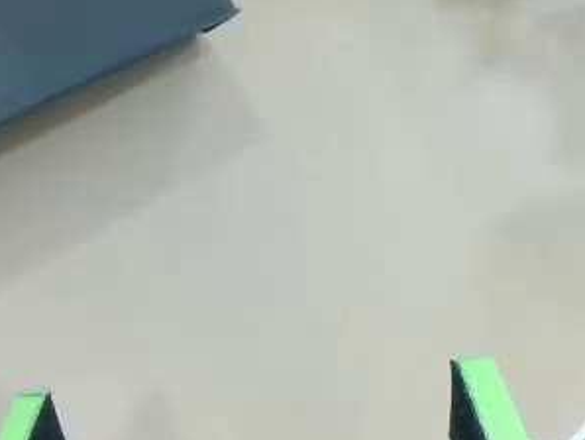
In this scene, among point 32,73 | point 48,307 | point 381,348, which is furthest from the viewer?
point 381,348

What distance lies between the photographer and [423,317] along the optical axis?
18.82 inches

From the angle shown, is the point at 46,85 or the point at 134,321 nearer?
the point at 46,85

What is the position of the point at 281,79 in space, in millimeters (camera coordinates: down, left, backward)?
(-97, 7, -487)

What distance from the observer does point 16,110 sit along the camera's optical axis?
0.350m

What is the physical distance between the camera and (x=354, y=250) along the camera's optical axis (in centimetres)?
47.2

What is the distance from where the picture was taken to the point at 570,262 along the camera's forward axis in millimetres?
541

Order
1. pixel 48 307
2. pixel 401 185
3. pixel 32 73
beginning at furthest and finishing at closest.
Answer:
pixel 401 185, pixel 48 307, pixel 32 73

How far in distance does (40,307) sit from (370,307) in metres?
0.210

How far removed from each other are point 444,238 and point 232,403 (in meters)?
0.193

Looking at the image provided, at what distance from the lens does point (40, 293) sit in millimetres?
391

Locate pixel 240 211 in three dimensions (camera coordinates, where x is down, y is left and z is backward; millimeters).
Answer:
(-6, 33, -449)

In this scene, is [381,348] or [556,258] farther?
[556,258]

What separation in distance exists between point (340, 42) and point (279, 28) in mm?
48

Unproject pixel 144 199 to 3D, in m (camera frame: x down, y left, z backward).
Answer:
(-0.012, 0.090, -0.428)

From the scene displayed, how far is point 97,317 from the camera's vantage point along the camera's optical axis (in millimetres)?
399

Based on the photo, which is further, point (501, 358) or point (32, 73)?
point (501, 358)

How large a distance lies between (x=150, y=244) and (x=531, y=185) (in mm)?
304

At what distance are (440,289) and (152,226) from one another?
20.3 centimetres

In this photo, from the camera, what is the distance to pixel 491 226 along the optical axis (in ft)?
1.705

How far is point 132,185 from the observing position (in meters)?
0.428

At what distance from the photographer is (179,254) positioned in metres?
0.428

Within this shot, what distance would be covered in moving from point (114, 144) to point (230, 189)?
0.258 ft
